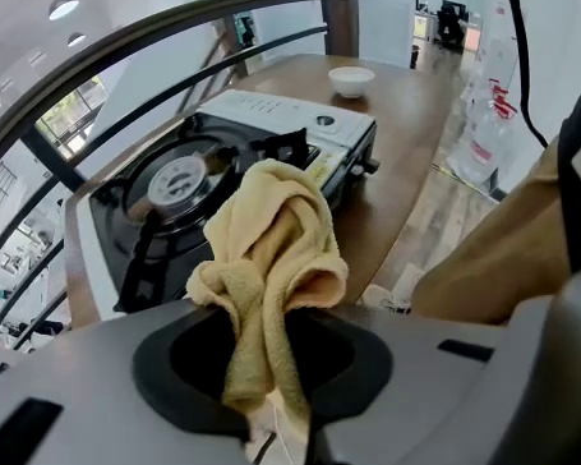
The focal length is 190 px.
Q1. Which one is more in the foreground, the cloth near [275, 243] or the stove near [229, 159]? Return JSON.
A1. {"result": "cloth"}

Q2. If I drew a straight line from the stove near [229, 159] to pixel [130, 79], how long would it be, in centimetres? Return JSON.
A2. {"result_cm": 201.8}

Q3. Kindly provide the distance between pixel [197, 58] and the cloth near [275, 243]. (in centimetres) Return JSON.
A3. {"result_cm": 229.8}

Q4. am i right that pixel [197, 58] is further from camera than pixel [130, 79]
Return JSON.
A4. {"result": true}

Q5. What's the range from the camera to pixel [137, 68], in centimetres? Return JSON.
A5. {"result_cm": 97.7}

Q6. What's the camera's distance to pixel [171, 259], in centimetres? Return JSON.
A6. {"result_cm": 13.2}

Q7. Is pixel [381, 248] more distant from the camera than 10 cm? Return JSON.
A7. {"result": true}

